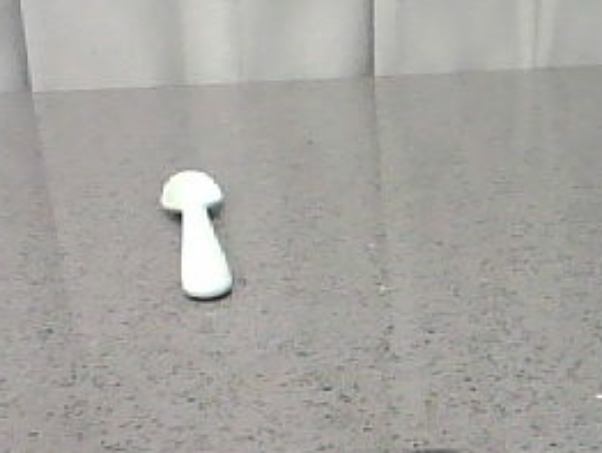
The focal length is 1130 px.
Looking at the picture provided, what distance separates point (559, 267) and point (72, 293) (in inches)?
8.65

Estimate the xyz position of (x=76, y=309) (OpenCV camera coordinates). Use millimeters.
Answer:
(-96, 36, 501)

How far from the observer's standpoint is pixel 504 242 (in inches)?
21.39

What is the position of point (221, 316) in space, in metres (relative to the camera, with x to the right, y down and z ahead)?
(-0.033, 0.038, 0.482)

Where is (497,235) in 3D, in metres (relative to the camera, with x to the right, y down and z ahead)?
(0.097, 0.005, 0.555)

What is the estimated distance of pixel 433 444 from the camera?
37.3 centimetres

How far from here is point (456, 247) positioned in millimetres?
544

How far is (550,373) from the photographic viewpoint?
41.4 centimetres

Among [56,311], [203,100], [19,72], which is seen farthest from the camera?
[19,72]

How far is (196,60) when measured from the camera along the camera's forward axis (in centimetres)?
93.2

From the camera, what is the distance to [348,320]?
47.1 centimetres

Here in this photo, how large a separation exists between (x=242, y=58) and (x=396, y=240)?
40.5 cm

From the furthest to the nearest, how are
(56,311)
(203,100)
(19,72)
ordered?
(19,72), (203,100), (56,311)

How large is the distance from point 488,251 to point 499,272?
28mm

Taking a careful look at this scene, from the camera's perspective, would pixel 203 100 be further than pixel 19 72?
No

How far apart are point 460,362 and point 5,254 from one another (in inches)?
9.98

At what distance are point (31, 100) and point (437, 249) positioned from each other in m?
0.456

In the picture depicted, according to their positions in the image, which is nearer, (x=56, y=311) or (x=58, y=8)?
(x=56, y=311)

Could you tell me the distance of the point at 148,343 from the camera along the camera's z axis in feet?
1.516

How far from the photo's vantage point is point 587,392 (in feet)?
1.306

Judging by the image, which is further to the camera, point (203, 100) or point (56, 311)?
point (203, 100)

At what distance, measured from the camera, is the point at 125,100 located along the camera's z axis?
0.877 meters

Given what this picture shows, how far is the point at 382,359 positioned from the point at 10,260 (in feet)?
0.715
